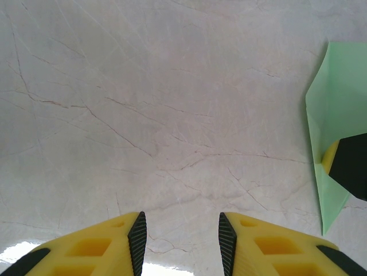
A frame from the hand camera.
Input: left or right for the plane at x=338, y=103
Output: right
Input: How much approach distance remains between the fingertips and the plane at x=338, y=103 (cm)? Leave out the unit.
Output: 18.1
